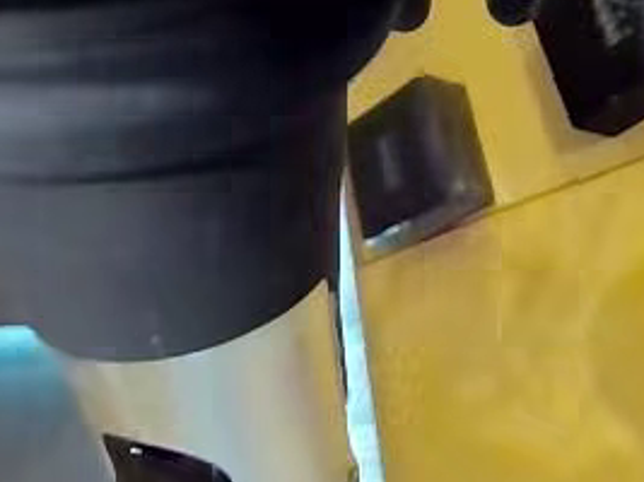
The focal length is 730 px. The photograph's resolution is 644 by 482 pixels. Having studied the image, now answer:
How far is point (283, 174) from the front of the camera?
0.199ft

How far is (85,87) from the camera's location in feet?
0.17

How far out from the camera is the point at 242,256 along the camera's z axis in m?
0.06

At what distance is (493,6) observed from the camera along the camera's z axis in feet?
0.63

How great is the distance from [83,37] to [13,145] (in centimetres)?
1.0

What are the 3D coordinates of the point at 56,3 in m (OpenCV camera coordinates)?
(-0.017, -0.016, 0.050)

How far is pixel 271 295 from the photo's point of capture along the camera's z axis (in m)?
0.07

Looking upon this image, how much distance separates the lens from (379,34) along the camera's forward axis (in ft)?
0.21

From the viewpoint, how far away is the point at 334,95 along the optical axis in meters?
0.06

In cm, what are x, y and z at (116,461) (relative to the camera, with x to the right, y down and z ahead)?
(-2.0, 2.1, 7.6)

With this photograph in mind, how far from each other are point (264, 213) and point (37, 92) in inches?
0.74

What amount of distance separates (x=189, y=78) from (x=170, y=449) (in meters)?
0.04

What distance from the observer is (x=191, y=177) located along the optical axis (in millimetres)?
58

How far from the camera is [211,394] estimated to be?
6.8cm

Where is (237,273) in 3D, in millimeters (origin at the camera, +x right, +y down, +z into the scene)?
(-7, 3, 63)
